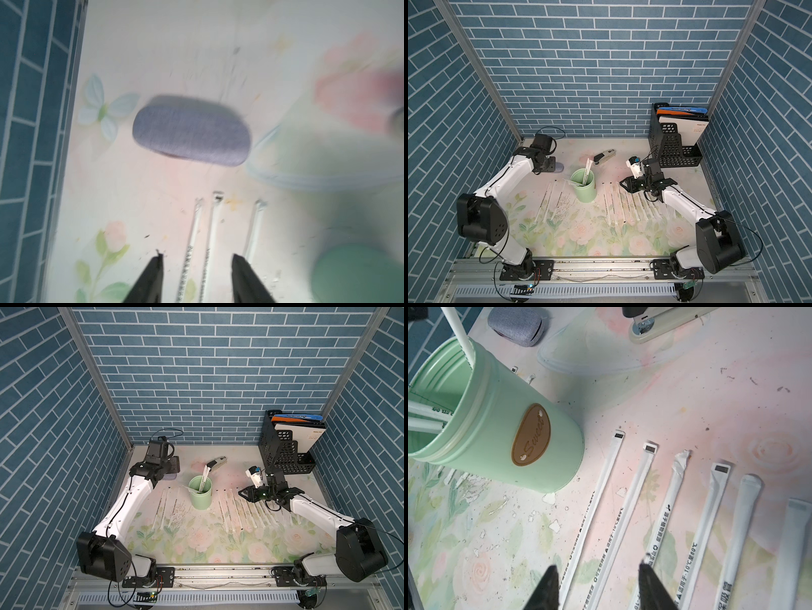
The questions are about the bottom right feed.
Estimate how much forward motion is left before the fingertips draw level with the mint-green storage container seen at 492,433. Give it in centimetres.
10.1 cm
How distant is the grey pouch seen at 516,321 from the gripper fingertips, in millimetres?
429 mm
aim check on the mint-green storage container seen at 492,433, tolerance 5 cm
no
